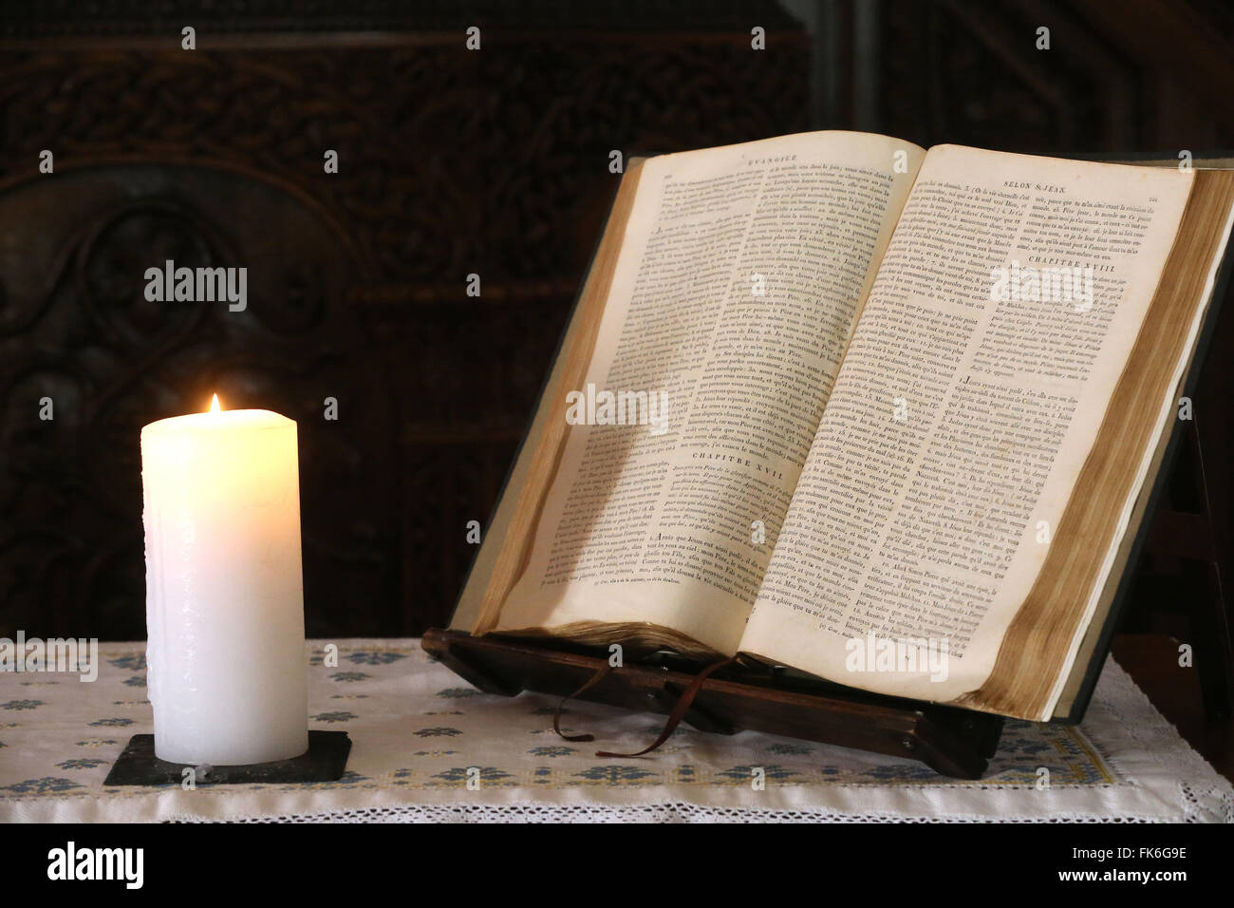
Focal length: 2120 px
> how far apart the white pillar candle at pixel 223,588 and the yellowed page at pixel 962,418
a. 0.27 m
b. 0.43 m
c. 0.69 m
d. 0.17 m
b.
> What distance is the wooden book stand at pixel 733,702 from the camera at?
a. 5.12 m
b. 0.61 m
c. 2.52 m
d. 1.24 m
d.
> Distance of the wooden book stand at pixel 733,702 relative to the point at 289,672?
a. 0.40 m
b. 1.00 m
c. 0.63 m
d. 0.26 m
d.
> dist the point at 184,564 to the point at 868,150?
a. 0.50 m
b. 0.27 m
a.
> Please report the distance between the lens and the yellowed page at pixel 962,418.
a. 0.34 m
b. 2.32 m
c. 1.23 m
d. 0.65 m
c.
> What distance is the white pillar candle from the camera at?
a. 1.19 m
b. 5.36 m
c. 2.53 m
a.
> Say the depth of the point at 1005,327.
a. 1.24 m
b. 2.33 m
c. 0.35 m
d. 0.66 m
a.
